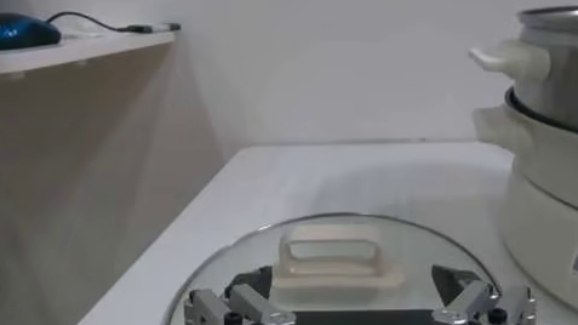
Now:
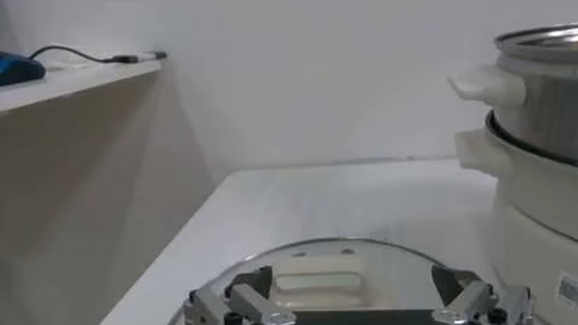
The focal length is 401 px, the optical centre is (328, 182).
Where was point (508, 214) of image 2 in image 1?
[523, 189]
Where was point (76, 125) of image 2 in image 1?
[89, 95]
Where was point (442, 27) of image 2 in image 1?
[461, 5]
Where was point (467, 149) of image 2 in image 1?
[484, 125]
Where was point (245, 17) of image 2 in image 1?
out of view
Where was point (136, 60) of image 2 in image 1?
[150, 30]
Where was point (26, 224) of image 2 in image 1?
[37, 194]
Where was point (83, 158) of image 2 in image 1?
[94, 129]
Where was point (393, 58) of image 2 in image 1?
[409, 37]
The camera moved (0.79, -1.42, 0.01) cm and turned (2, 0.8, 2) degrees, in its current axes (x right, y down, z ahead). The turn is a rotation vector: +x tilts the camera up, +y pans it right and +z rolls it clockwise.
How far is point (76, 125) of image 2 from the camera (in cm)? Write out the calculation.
In image 1: (89, 95)
Lens distortion: small
With the camera's turn undone = (89, 95) rotated by (-2, -0.8, -2) degrees = (80, 117)
Disparity in y = 117 − 125 = -8 px, too small to triangulate
Estimated depth ≈ 74.2 cm
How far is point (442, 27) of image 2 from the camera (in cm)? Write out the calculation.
In image 1: (461, 5)
Lens distortion: small
With the camera's turn undone = (461, 5) rotated by (-2, -0.8, -2) degrees = (447, 18)
Disparity in y = 18 − 27 = -9 px, too small to triangulate
Estimated depth ≈ 63.1 cm
